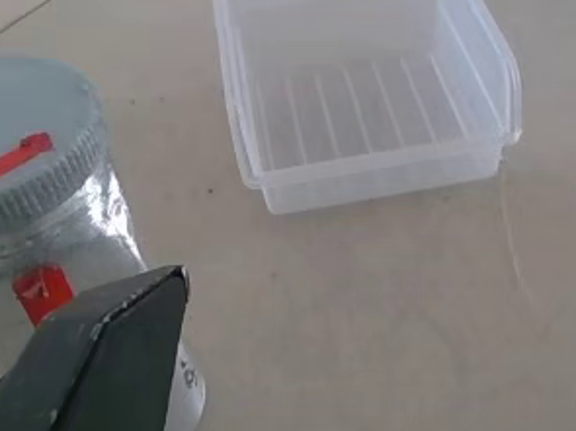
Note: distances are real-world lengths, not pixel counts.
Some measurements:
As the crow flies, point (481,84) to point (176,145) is 11.9 cm.
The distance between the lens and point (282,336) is 24.1 cm.
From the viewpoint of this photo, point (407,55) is 32.7 cm away.
